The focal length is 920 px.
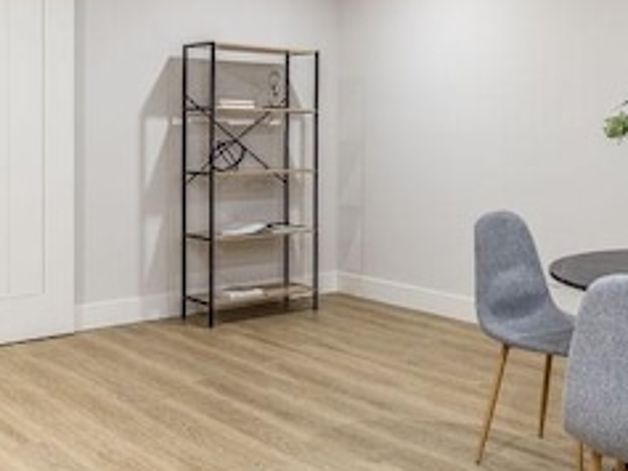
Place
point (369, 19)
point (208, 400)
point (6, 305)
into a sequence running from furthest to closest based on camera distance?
1. point (369, 19)
2. point (6, 305)
3. point (208, 400)

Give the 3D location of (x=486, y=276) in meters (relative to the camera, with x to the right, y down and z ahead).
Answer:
(0.64, 0.15, 3.41)

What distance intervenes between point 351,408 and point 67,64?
2.60m

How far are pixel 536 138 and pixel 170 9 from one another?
2393 mm

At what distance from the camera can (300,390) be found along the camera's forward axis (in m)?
4.32

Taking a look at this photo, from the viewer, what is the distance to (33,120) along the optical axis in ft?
16.9

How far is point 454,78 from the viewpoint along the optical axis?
5764mm

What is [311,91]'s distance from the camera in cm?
650

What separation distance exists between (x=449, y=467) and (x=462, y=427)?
1.49 feet

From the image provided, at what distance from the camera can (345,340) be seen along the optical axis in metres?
5.29

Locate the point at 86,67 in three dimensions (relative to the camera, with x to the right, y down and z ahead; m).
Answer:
(-1.34, -0.99, 5.43)

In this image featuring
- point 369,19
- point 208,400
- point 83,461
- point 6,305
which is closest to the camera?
point 83,461

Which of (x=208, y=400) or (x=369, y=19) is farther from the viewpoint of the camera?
(x=369, y=19)

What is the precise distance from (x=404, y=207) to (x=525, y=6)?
1598mm

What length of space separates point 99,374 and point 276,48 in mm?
2472

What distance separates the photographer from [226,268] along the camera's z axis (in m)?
6.17

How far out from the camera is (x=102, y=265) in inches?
221

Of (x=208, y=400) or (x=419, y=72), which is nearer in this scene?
(x=208, y=400)

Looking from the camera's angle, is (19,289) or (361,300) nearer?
(19,289)

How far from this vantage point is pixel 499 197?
553cm

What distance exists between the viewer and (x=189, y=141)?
5893 mm

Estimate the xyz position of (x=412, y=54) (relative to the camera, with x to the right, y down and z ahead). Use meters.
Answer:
(0.65, -1.21, 6.04)

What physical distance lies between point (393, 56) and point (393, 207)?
40.4 inches
